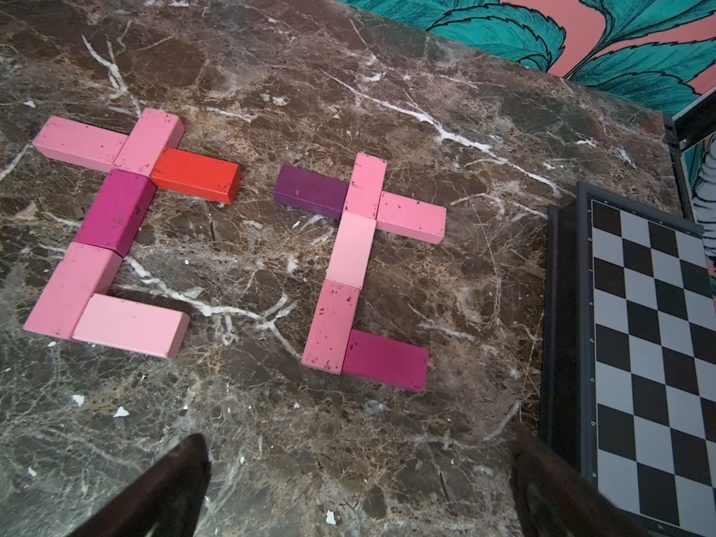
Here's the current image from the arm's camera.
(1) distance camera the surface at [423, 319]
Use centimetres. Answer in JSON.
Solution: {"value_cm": 24.7}
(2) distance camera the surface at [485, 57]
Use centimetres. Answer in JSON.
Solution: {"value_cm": 38.0}
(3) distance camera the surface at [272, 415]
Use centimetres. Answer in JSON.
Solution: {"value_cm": 20.5}
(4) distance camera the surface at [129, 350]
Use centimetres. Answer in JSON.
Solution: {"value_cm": 19.5}
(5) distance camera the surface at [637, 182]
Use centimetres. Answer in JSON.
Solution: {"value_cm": 34.5}
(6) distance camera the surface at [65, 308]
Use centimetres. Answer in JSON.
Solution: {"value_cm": 19.6}
